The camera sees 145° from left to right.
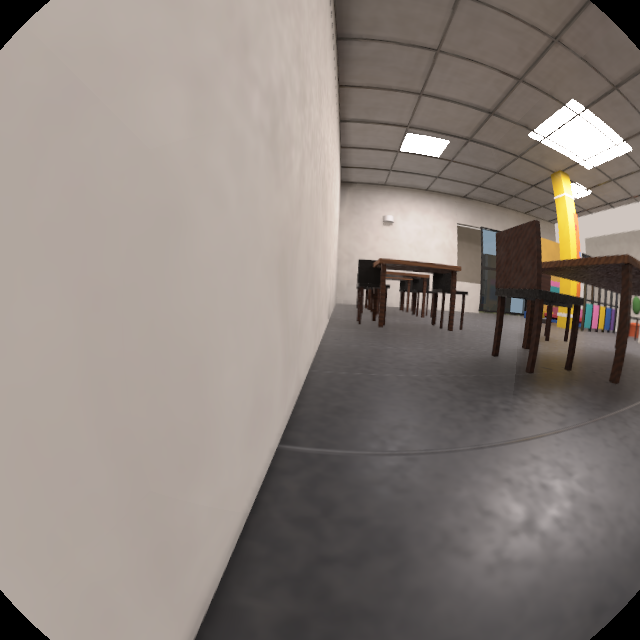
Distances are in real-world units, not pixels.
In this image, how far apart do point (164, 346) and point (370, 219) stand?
7.332 m

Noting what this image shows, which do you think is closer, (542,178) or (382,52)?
(382,52)

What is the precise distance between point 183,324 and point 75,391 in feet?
0.368

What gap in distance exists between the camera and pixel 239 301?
30.7 centimetres

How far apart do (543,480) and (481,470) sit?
166 millimetres

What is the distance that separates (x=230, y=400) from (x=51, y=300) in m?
0.245

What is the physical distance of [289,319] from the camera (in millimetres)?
639

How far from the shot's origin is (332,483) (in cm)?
42.7

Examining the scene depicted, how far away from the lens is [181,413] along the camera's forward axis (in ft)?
0.595

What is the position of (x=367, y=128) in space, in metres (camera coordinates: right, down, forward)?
(0.928, -3.743, 3.882)

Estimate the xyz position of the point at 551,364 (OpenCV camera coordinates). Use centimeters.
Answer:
(158.1, 30.4, 119.0)

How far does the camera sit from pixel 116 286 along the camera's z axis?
11.1cm

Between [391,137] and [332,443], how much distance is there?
5550 mm

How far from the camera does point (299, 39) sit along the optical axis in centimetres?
37.3

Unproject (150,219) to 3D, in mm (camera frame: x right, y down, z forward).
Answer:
(-113, -67, 132)

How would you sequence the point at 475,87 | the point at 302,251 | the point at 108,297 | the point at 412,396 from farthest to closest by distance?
the point at 475,87
the point at 412,396
the point at 302,251
the point at 108,297

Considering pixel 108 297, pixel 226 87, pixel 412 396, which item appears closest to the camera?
pixel 108 297

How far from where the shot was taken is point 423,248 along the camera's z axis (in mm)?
6683

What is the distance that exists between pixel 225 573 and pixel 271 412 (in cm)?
32.9

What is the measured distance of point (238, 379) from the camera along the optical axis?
12.34 inches

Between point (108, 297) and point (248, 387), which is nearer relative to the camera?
point (108, 297)

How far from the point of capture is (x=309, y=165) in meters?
0.773

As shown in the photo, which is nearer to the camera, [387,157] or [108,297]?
[108,297]
